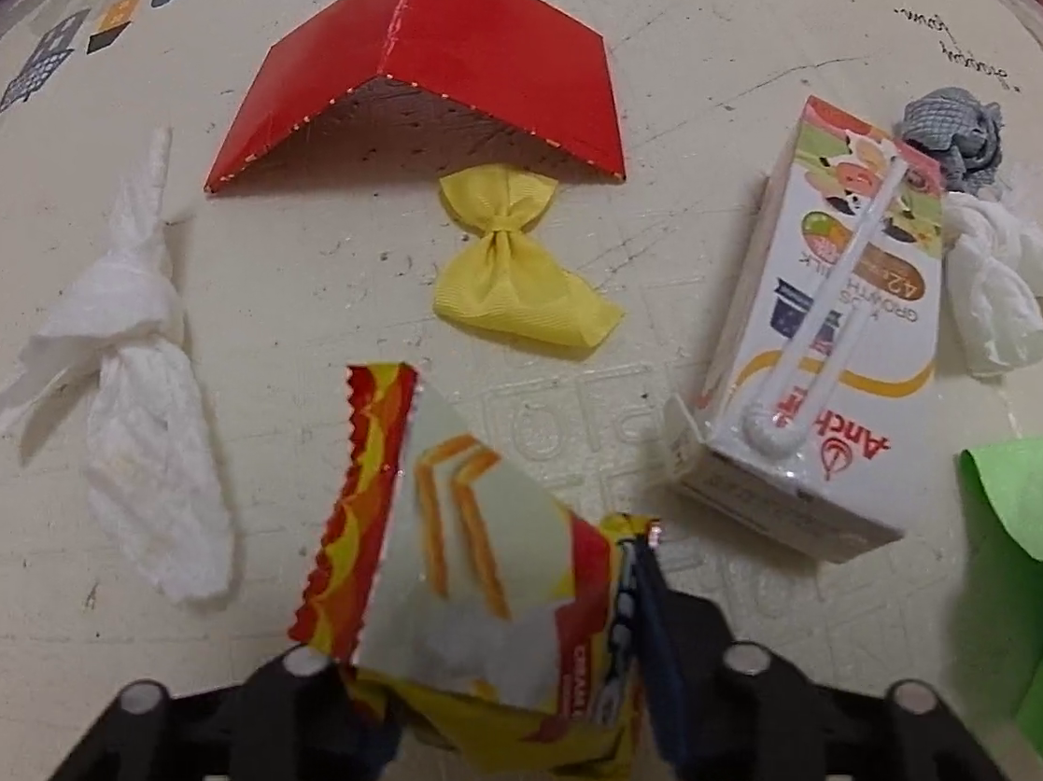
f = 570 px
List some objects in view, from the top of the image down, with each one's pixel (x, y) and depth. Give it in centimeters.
- gray crumpled cloth: [951, 125]; 16.8 cm
- yellow fabric bow: [504, 280]; 14.4 cm
- white drink carton: [805, 426]; 10.0 cm

